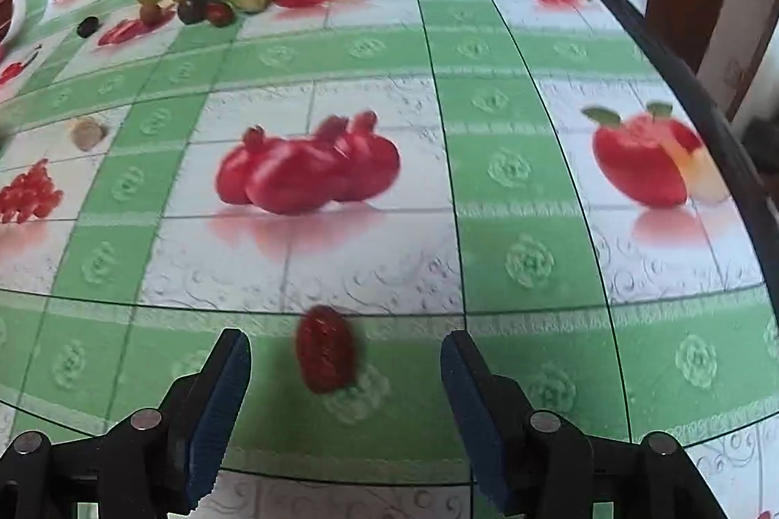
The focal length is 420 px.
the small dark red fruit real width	22 mm
